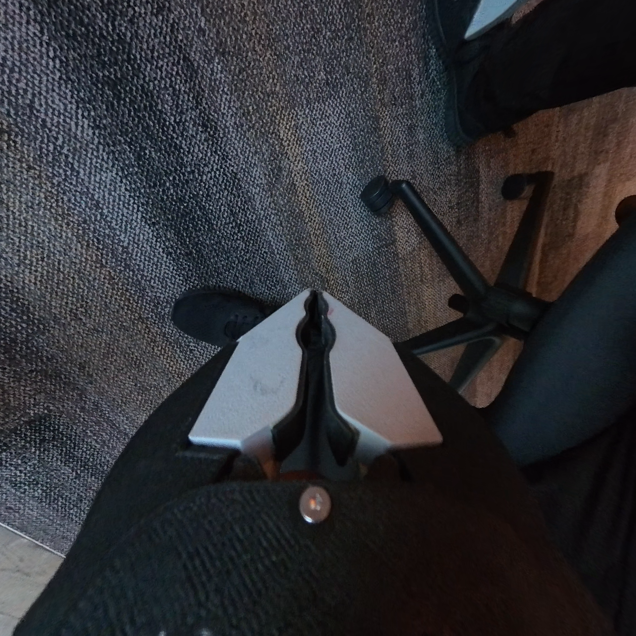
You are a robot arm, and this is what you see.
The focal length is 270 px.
Checking: how far is the spot at pixel 473,312 from my camera right now?
A: 56 centimeters B: 97 centimeters C: 166 centimeters
A
Checking: how far is the spot at pixel 344,221 from my camera right now?
A: 29 centimeters B: 105 centimeters C: 198 centimeters D: 55 centimeters
D
Checking: how far is the spot at pixel 389,230 from my camera right now?
A: 38 centimeters B: 60 centimeters C: 95 centimeters
B
Checking: how far is the spot at pixel 296,63 from my camera right now?
A: 76 centimeters B: 43 centimeters C: 13 centimeters D: 24 centimeters
B
Checking: how far is the spot at pixel 517,270 from my camera right now?
A: 33 centimeters B: 19 centimeters C: 11 centimeters D: 57 centimeters
D
Checking: how far is the spot at pixel 144,5 from my camera right now?
A: 20 centimeters B: 34 centimeters C: 6 centimeters D: 11 centimeters
B
How far into the scene is the spot at pixel 0,466, counting from the camera?
A: 101 centimeters B: 48 centimeters
B
Please give distance of the spot at pixel 517,270 from the spot at pixel 296,63.
A: 57 centimeters B: 32 centimeters
A
